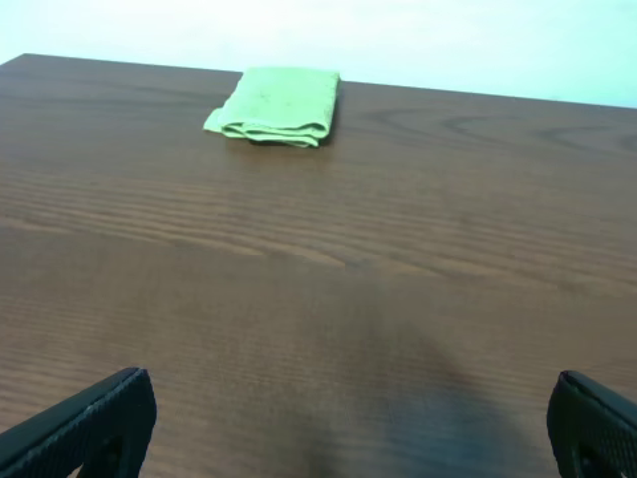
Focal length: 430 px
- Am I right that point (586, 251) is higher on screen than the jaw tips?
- Yes.
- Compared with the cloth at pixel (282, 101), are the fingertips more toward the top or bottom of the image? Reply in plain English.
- The fingertips are nearer the bottom of the image than the cloth at pixel (282, 101).
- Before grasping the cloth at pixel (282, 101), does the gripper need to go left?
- Yes
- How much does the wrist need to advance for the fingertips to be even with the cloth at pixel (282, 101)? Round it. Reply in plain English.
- Along where the gripper points, the separation between its tips and the cloth at pixel (282, 101) is 0.42 meters.
